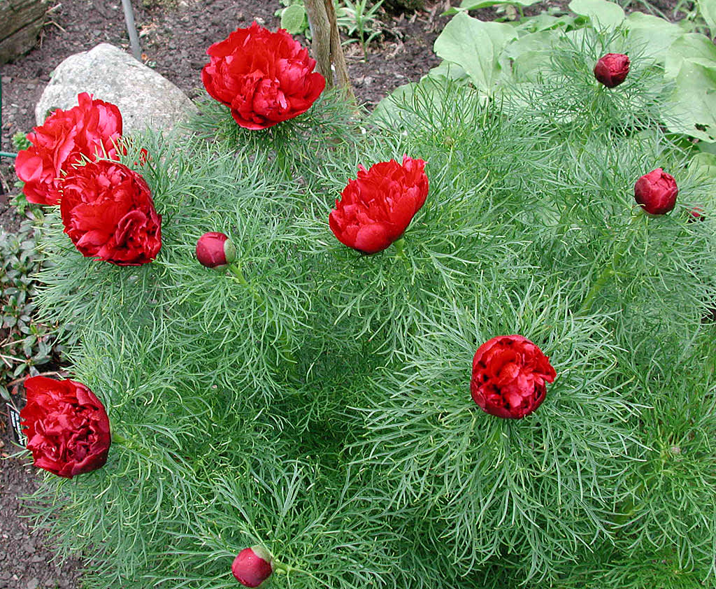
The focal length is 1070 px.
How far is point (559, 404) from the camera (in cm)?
66.6
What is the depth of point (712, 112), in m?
1.102
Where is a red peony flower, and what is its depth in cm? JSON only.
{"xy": [261, 77], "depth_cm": 75.3}
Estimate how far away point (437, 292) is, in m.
0.716
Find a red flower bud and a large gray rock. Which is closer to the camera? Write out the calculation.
Red flower bud: pixel (65, 426), depth ≈ 64.1 cm
Large gray rock: pixel (117, 89), depth ≈ 113.7 cm
Comparison: 64.1 < 113.7
Closer: red flower bud
